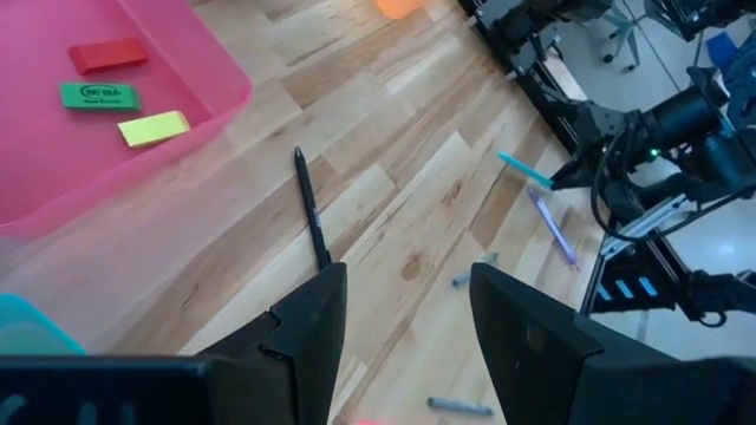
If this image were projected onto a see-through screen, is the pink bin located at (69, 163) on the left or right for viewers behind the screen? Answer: Right
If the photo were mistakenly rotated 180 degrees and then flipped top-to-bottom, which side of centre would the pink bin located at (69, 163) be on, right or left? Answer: Right
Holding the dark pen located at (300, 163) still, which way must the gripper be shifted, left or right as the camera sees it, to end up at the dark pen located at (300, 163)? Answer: Left
